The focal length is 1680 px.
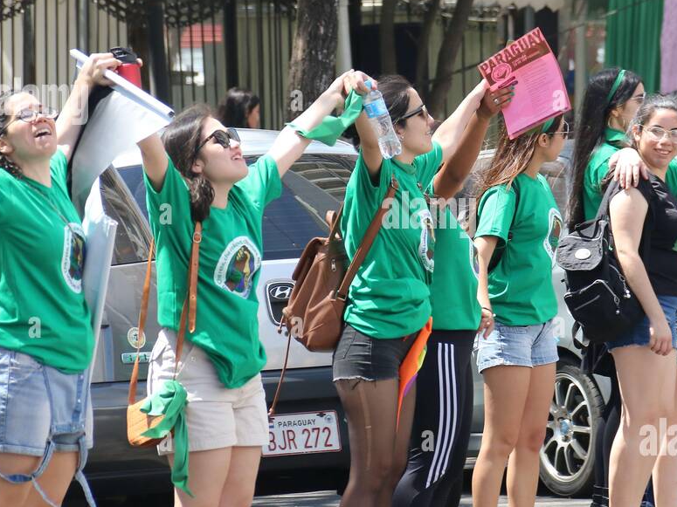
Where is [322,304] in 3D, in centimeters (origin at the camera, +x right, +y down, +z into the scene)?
(-5, 17, 545)

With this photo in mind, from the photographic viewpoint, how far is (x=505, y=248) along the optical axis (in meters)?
6.43

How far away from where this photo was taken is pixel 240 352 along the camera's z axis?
195 inches

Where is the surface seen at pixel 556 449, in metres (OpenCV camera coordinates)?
(1.12, 1.01, 8.60)

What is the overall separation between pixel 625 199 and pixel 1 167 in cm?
270

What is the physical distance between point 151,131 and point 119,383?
62.8 inches

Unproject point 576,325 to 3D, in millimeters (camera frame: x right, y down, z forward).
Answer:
(1168, 355, 8207)

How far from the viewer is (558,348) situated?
28.1ft

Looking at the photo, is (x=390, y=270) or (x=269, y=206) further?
(x=269, y=206)

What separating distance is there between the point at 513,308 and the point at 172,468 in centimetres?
190

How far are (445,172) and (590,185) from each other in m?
1.29

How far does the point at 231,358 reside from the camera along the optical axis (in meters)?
4.92

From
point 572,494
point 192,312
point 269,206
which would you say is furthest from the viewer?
point 572,494

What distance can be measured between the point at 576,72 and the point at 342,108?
1151 centimetres

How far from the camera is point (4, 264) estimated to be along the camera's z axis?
487 cm

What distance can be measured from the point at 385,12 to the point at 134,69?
10.1m

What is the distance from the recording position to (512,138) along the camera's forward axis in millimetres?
5995

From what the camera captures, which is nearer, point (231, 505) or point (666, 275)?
point (231, 505)

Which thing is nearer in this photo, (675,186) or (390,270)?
(390,270)

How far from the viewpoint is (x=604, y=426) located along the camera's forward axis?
23.5 feet

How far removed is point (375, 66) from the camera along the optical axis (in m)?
16.1

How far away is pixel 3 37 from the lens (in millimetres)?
17177

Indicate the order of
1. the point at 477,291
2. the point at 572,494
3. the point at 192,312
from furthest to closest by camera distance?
the point at 572,494 > the point at 477,291 > the point at 192,312
